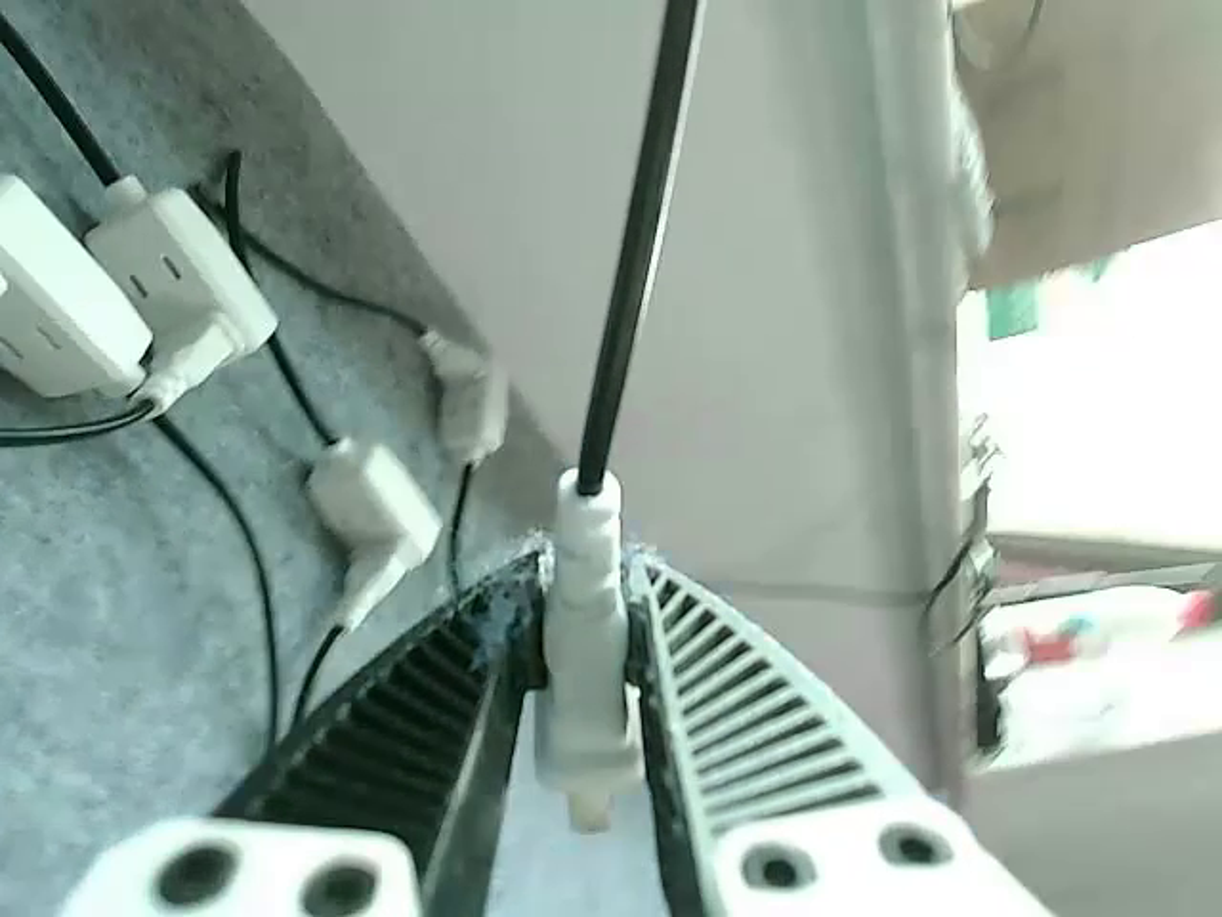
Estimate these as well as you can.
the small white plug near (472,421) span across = 3 cm
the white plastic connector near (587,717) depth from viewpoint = 12 cm
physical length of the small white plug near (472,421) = 6 cm
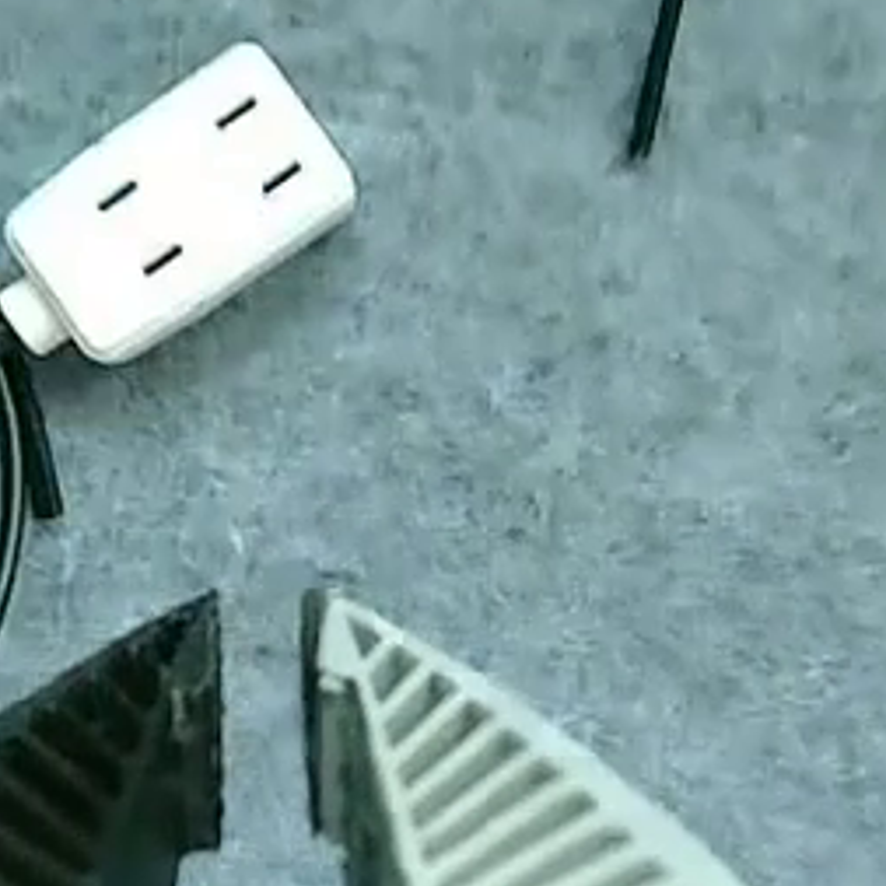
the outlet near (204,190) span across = 3 cm
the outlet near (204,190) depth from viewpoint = 24 cm
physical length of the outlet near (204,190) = 6 cm
